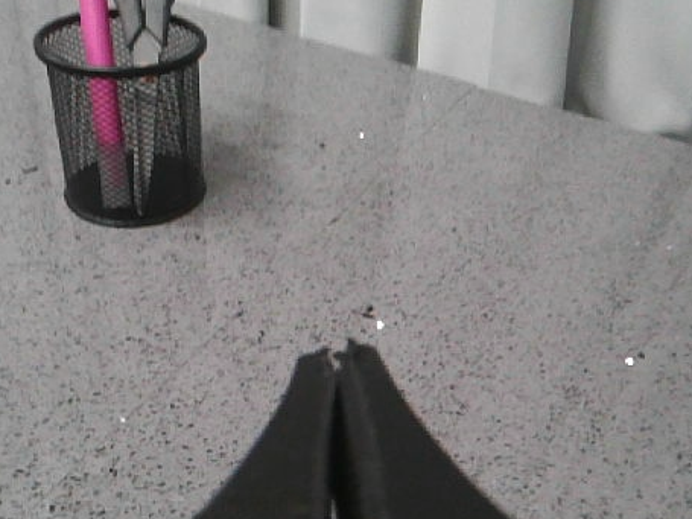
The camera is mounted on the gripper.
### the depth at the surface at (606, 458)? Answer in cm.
Close to 33.1 cm.

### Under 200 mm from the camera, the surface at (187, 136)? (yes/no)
No

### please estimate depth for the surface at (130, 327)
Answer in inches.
I'd estimate 14.4 in.

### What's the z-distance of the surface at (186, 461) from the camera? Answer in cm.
I'd estimate 31.1 cm.

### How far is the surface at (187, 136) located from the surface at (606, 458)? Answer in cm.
Approximately 27.2 cm.

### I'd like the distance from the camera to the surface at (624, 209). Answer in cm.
About 49.3 cm.

